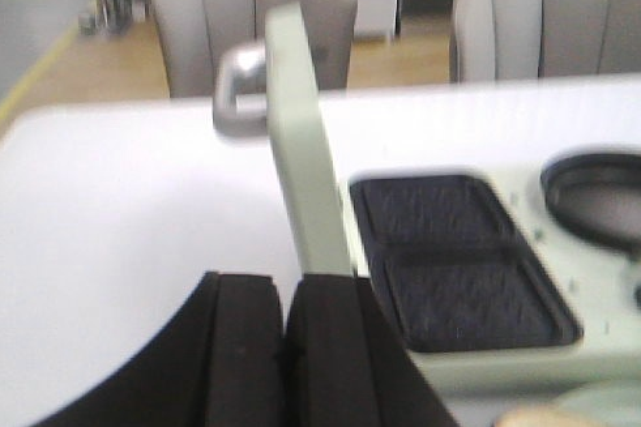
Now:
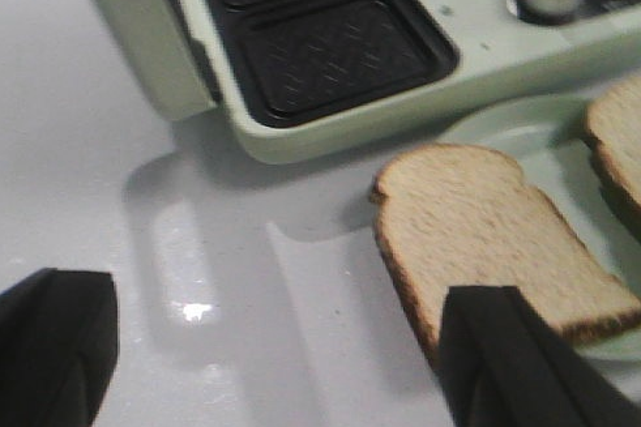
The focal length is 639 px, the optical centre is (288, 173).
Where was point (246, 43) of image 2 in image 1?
[389, 273]
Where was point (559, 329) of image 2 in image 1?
out of view
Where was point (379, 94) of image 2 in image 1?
[504, 348]
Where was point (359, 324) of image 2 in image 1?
out of view
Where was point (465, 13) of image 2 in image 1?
[589, 291]
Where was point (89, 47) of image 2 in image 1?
[248, 242]
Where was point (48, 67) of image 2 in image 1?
[213, 251]
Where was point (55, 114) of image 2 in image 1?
hidden
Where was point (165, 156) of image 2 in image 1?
hidden
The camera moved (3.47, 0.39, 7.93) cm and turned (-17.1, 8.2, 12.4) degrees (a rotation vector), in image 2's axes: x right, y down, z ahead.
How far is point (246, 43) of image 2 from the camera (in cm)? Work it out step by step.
In image 1: (389, 273)
Lens distortion: small
With the camera's turn undone = (389, 273) rotated by (17.1, -8.2, -12.4) degrees = (295, 68)
Disparity in x = 295 - 246 = 49 px
Pixels from centre = 295 - 288 = 7 px
Depth = (focal length * move right - pixels from centre * move ahead) / disparity = (639 * 3.47 - 7 * 7.93) / 49 = (2217.33 - 55.51) / 49 = 2161.82 / 49 = 44.1 cm
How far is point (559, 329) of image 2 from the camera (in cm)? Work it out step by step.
In image 1: out of view, so can't triangulate
Depth ≈ 30.1 cm
